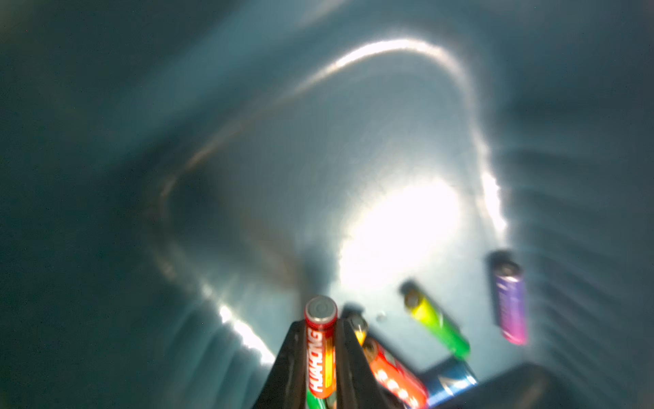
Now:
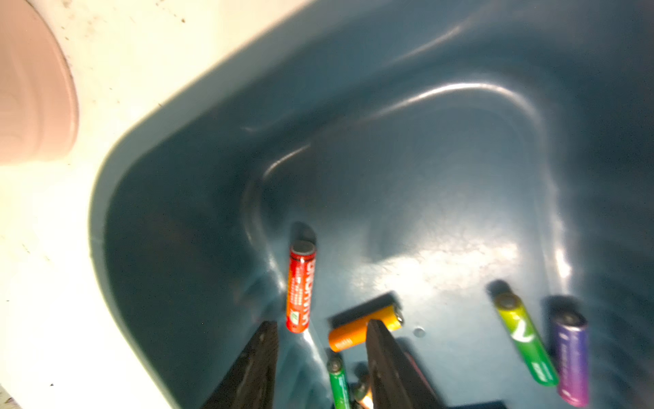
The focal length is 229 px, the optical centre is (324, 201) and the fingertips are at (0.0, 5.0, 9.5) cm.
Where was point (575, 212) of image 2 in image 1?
[505, 168]
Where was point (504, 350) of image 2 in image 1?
[456, 311]
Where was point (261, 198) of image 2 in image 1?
[171, 223]
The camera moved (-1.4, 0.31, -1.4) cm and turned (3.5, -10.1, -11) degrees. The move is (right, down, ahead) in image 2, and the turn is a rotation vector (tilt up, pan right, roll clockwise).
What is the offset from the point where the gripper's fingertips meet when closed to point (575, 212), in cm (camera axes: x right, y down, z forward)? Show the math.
Same point in image 1: (505, 168)
Lens distortion: small
Without the rotation = (505, 168) rotated by (-3.5, 10.1, 11) degrees = (584, 223)
Shift in y = 223 - 212 = 11 px
Pixels from centre = 223 - 201 = 22 px
Depth = (focal length * move down - pixels from centre * move ahead) / shift = (229 * 0.31 - 22 * (-1.4)) / 11 = (70.99 - (-30.8)) / 11 = 101.79 / 11 = 9.3 cm
Right of the camera = (x - centre x) * depth / focal length = (575 - 324) * 9.3 / 229 = 10.2 cm
Down from the camera = (y - centre y) * depth / focal length = (212 - 201) * 9.3 / 229 = 0.4 cm
Offset = (right, down, depth) - fingertips = (10.2, 0.4, 9.3) - (0.0, 5.0, 9.5) = (10.2, -4.6, -0.2) cm
Is that point where the fingertips would close? no
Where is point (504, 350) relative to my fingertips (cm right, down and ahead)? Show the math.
Same point in image 1: (456, 311)
Lens distortion: small, but non-square pixels can throw off triangulation
Estimated depth ~ 11.3 cm
Right of the camera ~ 8.9 cm
Down from the camera ~ 6.9 cm
Offset = (right, down, depth) - fingertips = (8.9, 6.9, 11.3) - (0.0, 5.0, 9.5) = (8.9, 1.9, 1.8) cm
Is that point where the fingertips would close? no
